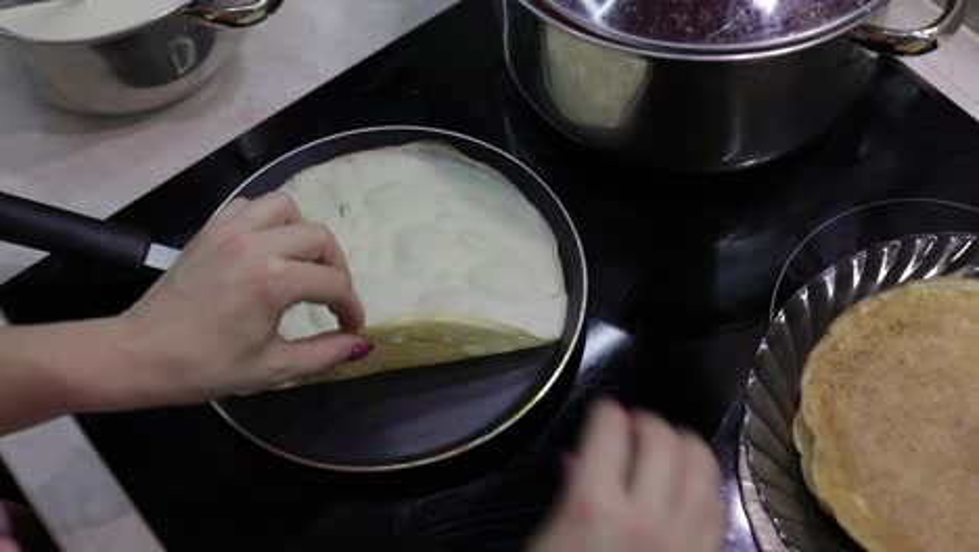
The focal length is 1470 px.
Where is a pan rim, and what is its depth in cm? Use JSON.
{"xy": [494, 427], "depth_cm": 93.4}
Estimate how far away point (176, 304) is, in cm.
83.5
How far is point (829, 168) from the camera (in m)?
1.071
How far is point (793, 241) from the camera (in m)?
1.031
